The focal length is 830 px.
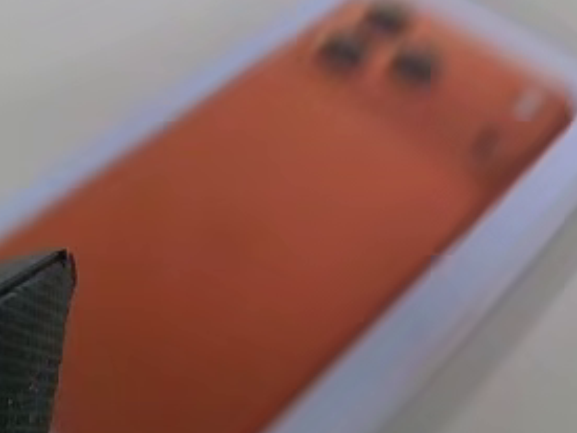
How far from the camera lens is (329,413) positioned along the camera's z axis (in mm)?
171

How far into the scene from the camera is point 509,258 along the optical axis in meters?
0.207

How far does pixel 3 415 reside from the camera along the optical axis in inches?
3.08

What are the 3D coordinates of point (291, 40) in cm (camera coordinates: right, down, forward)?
(0.1, -5.3, 24.9)

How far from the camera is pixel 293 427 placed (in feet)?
0.548

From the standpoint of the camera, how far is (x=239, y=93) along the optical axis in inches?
9.19

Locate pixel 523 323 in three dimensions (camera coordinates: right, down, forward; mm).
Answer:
(60, 27, 209)

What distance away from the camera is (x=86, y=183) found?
21.1cm

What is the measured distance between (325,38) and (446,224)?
0.076m

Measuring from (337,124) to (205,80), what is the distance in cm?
4.2

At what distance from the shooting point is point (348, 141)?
0.222m

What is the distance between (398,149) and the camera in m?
0.220

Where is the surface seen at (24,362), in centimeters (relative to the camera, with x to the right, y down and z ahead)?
(-2.8, 1.5, 8.6)

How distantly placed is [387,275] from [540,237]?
51 millimetres

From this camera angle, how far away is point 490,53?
24.7cm
